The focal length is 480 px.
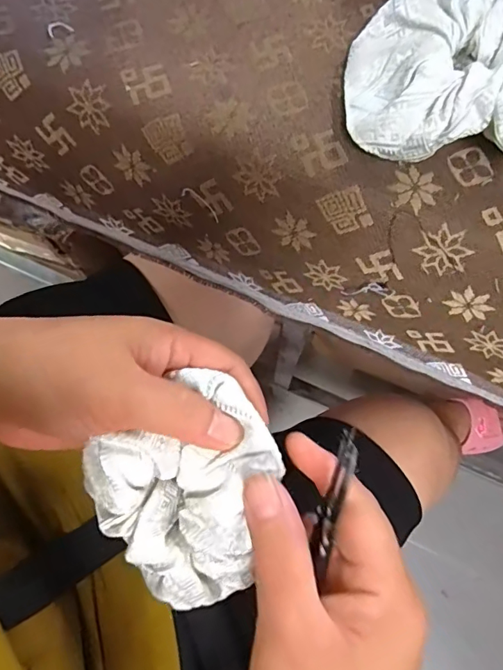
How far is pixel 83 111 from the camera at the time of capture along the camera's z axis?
0.797 feet

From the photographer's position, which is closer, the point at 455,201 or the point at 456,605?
the point at 455,201

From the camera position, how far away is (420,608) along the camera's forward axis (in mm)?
168

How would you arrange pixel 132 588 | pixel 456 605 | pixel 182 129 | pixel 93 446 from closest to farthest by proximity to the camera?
1. pixel 93 446
2. pixel 182 129
3. pixel 132 588
4. pixel 456 605

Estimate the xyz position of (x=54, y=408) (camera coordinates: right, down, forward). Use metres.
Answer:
(-0.075, 0.028, 0.187)

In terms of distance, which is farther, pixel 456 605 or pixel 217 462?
pixel 456 605

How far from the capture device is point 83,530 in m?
0.28

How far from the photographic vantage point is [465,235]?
0.21m

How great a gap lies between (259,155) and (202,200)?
0.144ft

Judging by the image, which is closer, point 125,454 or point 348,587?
point 348,587

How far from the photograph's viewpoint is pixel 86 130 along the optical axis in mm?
251

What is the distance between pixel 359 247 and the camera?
0.23m

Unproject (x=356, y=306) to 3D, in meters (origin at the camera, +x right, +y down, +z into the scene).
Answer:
(0.061, -0.016, 0.275)

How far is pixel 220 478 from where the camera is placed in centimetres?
20.4

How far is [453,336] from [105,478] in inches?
7.39

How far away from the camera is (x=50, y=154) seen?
0.28 metres

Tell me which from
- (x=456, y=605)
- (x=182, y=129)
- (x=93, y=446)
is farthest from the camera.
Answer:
(x=456, y=605)

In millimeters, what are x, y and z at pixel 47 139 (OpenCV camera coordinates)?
(-113, -109, 265)

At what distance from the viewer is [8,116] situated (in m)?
0.27

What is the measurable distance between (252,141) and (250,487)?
15.4 centimetres

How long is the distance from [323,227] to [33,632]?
236mm

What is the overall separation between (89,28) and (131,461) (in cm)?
22.1

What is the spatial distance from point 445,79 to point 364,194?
0.180 feet
